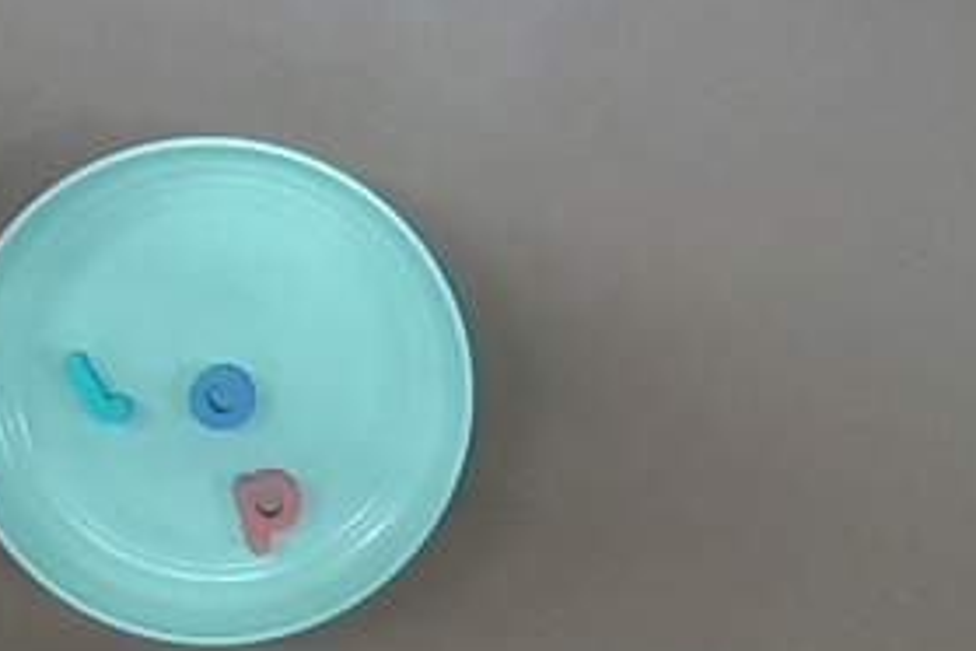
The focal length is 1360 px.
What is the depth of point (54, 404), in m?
0.533
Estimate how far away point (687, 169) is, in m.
0.530
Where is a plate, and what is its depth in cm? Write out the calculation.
Location: (204, 313)
Edges: (211, 138), (211, 642)
Size in the image = 642 - 138 = 504 px
Physical size ≈ 19.7 cm
Depth = focal length * physical size / size in the image = 1360 * 19.7 / 504 = 53.2 cm
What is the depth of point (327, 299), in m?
0.531
